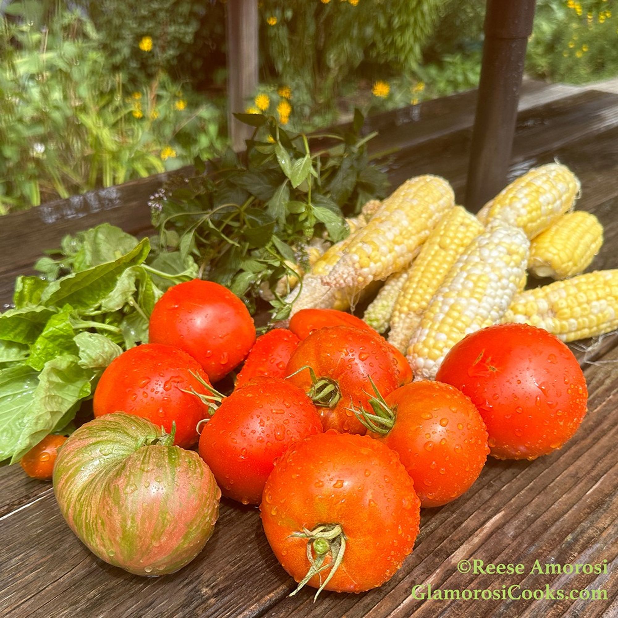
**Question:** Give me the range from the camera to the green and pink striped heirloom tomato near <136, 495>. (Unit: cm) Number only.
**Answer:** 45.5

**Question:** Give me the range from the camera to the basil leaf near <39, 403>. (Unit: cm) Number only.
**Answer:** 54.3

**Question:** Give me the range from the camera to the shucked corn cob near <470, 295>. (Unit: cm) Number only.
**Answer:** 61.1

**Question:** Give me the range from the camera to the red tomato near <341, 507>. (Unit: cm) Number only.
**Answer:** 44.7

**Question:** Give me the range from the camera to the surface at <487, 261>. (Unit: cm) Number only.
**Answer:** 62.5

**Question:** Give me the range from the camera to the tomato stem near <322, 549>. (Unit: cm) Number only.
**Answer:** 44.1

